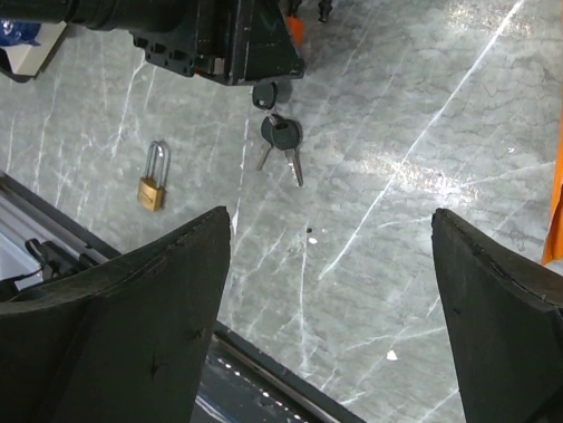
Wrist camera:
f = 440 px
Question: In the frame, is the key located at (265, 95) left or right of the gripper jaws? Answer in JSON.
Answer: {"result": "left"}

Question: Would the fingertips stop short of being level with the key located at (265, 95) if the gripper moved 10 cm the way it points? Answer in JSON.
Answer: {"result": true}

